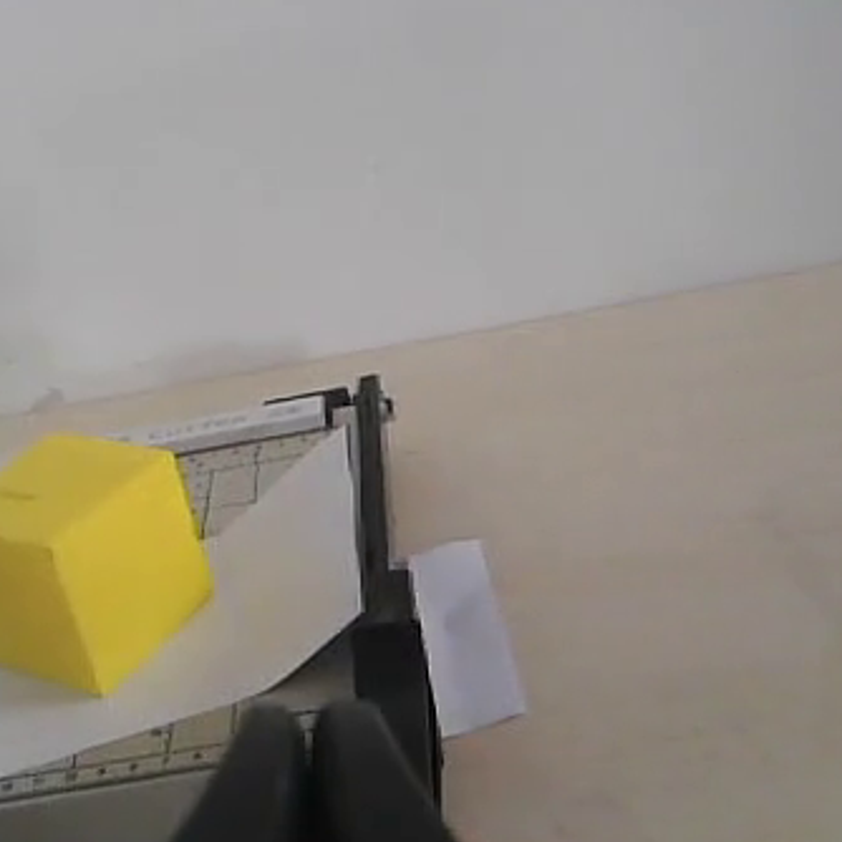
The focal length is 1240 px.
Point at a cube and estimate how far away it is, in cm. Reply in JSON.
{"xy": [76, 560], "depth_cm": 39.6}
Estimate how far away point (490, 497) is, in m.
0.537
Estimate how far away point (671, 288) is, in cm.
66.9
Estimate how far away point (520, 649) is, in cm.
44.8
